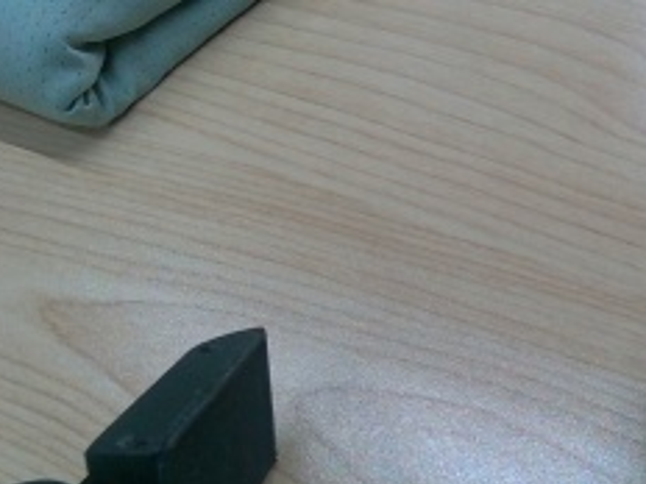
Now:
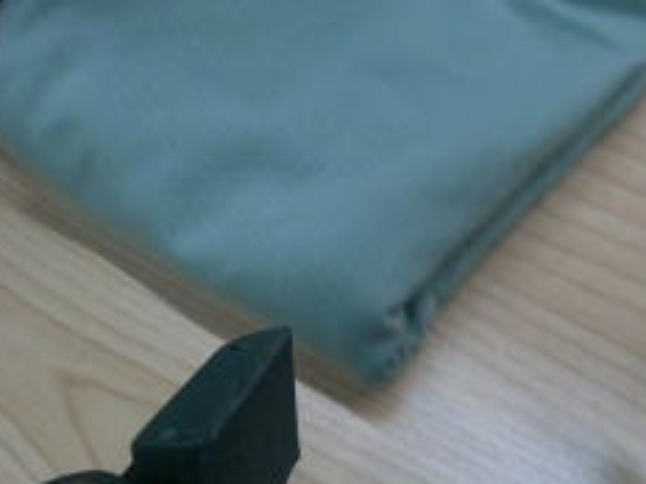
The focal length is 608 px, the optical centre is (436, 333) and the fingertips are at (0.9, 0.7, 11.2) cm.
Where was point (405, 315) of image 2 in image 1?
[99, 59]
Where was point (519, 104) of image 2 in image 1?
out of view
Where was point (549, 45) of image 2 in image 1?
out of view
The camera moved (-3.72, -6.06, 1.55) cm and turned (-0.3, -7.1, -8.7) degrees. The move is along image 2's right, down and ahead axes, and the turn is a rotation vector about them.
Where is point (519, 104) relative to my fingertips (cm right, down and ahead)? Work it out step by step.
In image 1: out of view, so can't triangulate
Estimated depth ≈ 14.4 cm
Right of the camera = (x − centre x) × depth ÷ focal length = (519 − 436) × 14.4 ÷ 608 = 2.0 cm
Down from the camera = (y − centre y) × depth ÷ focal length = (104 − 333) × 14.4 ÷ 608 = -5.4 cm
Offset = (right, down, depth) − fingertips = (2.0, -5.4, 14.4) − (0.9, 0.7, 11.2) = (1.1, -6.1, 3.2) cm
Is that point where the fingertips would close? no
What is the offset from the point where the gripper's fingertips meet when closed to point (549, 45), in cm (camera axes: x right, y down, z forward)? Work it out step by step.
In image 1: out of view, so can't triangulate
Estimated depth ≈ 15.5 cm
Right of the camera = (x − centre x) × depth ÷ focal length = (549 − 436) × 15.5 ÷ 608 = 2.9 cm
Down from the camera = (y − centre y) × depth ÷ focal length = (45 − 333) × 15.5 ÷ 608 = -7.3 cm
Offset = (right, down, depth) − fingertips = (2.9, -7.3, 15.5) − (0.9, 0.7, 11.2) = (2.0, -8.0, 4.3) cm
Is that point where the fingertips would close? no
